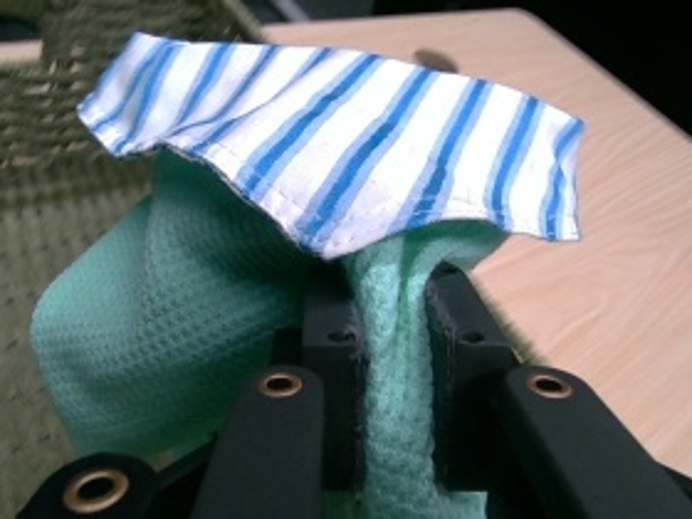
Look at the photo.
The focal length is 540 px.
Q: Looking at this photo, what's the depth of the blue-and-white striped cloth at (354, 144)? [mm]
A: ~96 millimeters
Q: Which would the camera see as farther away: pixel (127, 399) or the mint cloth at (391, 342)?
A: Pixel (127, 399)
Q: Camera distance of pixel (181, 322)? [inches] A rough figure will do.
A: ~4 inches
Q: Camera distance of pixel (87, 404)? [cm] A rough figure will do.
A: ~11 centimeters
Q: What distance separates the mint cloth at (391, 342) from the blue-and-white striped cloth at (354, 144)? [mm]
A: ~35 millimeters
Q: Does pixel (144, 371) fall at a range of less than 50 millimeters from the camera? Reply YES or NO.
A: NO
